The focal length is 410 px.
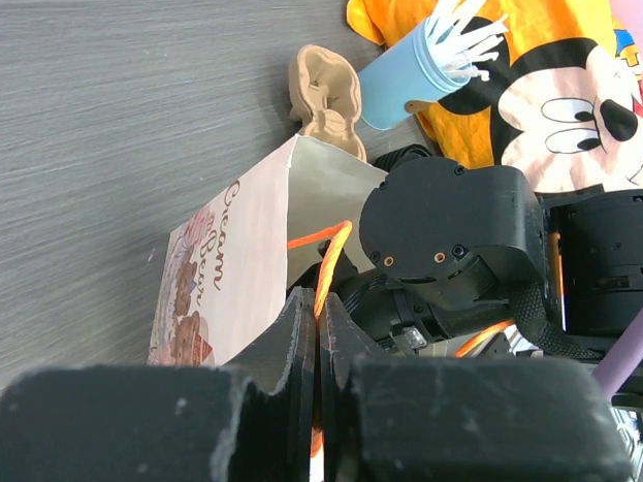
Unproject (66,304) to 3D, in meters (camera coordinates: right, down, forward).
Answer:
(-0.238, 0.060, 0.375)

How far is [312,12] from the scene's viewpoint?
651mm

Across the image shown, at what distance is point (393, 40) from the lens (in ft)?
2.343

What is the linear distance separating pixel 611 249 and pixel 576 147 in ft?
1.750

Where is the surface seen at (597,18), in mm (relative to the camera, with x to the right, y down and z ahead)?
(392, -317, 572)

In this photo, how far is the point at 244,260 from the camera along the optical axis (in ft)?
0.672

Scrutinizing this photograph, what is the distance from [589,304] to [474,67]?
49.0 cm

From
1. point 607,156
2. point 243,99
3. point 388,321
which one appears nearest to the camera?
point 388,321

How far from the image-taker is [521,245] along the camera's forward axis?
5.72 inches

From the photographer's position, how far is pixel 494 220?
14.9 centimetres

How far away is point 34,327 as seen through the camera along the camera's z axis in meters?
0.358

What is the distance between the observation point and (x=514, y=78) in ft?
2.054

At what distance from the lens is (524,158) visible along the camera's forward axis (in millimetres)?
651

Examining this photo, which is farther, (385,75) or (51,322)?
(385,75)

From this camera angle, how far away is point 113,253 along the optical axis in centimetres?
40.8

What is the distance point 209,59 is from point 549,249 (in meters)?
0.474

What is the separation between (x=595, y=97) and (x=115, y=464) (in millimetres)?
725

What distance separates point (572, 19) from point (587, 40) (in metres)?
0.038

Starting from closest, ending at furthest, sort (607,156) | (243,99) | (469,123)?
1. (243,99)
2. (607,156)
3. (469,123)

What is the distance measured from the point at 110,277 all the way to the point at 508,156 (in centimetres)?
60.4

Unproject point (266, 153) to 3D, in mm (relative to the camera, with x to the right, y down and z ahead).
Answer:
(-73, -117, 543)

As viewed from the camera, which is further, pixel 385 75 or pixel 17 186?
pixel 385 75
